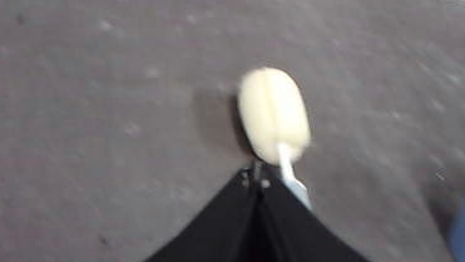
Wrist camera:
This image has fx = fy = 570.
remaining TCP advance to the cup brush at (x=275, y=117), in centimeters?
28.3
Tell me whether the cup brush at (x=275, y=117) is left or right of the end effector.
right
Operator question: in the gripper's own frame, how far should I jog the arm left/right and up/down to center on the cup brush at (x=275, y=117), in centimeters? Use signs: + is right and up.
[1.5, -11.7]
